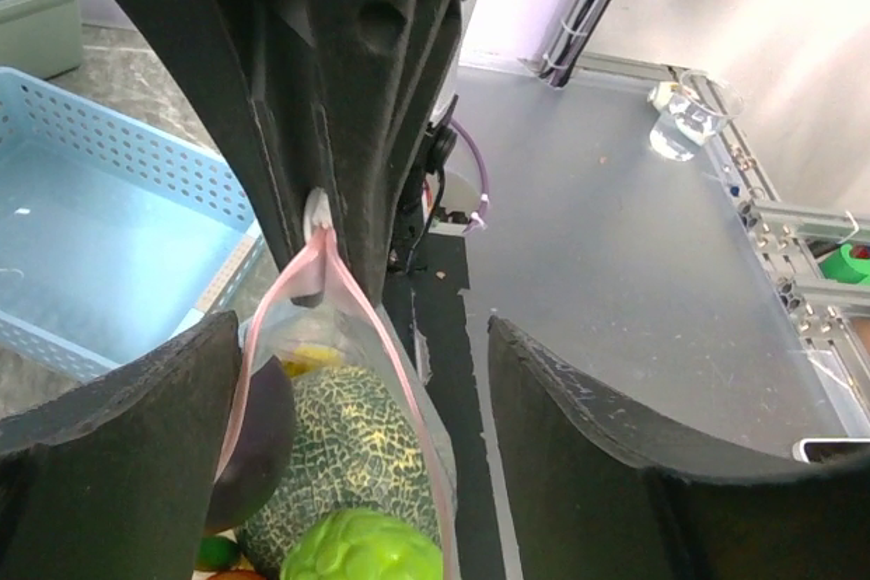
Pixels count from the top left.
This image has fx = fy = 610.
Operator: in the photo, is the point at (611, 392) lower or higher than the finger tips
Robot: Lower
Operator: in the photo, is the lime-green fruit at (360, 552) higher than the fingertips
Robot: No
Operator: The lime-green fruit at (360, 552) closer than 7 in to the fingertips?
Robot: Yes
